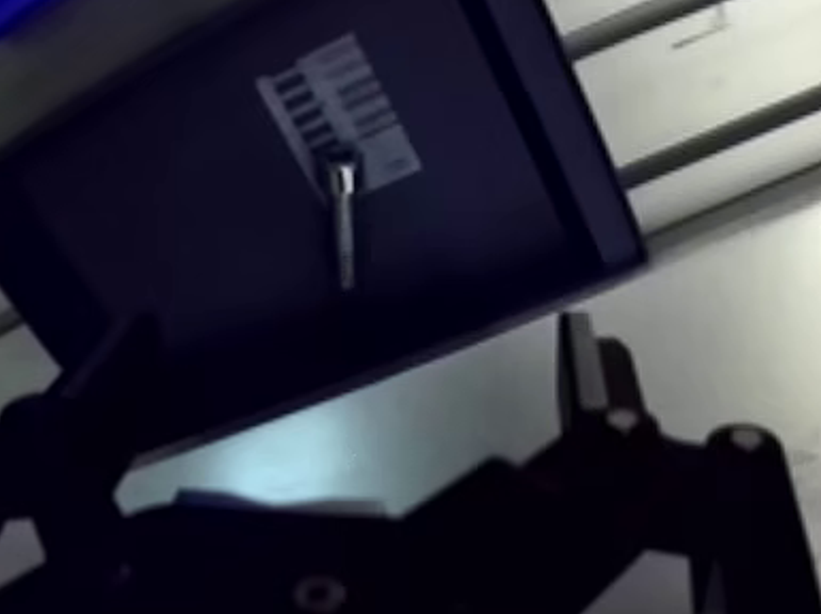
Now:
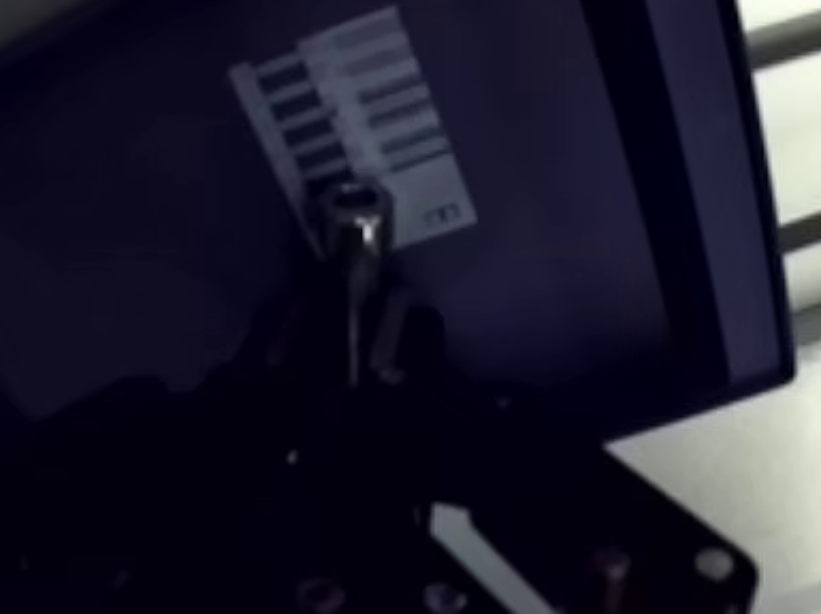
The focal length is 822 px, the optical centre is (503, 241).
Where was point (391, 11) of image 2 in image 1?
[351, 36]
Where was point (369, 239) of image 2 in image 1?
[349, 179]
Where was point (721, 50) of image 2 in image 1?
[546, 38]
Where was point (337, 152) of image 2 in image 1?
[328, 128]
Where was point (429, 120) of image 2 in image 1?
[383, 102]
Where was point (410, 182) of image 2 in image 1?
[375, 144]
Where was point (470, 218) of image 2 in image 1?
[416, 166]
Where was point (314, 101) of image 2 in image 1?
[310, 97]
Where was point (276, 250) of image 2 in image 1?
[294, 197]
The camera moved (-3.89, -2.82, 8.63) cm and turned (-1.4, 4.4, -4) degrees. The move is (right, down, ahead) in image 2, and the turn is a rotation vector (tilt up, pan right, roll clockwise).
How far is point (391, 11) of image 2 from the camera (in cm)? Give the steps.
In image 1: (351, 36)
Lens distortion: too large to triangulate
Depth ≈ 14.9 cm
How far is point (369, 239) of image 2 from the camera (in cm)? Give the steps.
In image 1: (349, 179)
Lens distortion: small
Corrected for the turn = (349, 179) rotated by (1.4, -4.4, 4) degrees = (288, 144)
Disparity in y = 144 - 239 = -95 px
Pixels from centre = 144 - 241 = -97 px
Depth = (focal length × move down - pixels from centre × move ahead) / disparity = (822 × (-2.82) - (-97) × 8.63) / (-95) = (-2318.04 - (-837.11)) / (-95) = -1480.93 / (-95) = 15.6 cm
